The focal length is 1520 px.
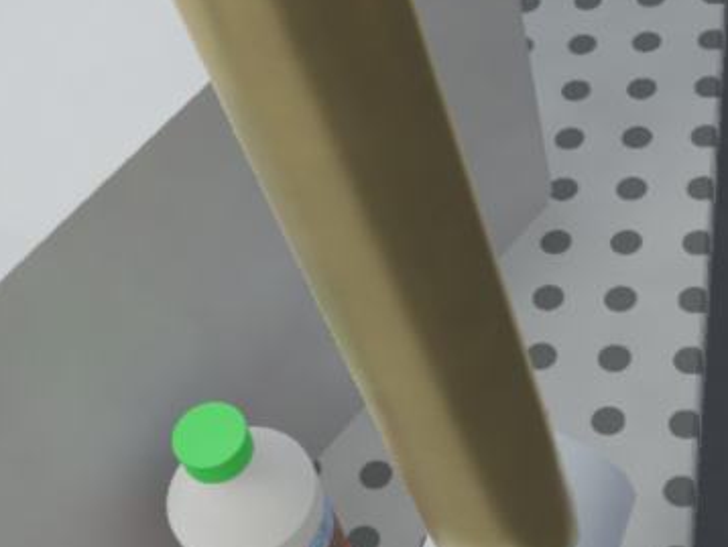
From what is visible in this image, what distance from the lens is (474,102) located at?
0.73 meters

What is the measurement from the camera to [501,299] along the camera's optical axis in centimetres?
43.2

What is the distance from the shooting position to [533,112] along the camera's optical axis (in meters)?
0.78

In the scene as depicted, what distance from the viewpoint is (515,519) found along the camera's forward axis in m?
0.49

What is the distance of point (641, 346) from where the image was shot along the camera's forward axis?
760 mm

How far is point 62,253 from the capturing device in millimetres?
557

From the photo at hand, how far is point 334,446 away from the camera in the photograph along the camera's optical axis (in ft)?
2.50

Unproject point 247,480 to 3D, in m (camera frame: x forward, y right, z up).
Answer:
(0.602, -0.046, -0.082)

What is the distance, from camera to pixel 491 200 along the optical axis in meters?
0.78
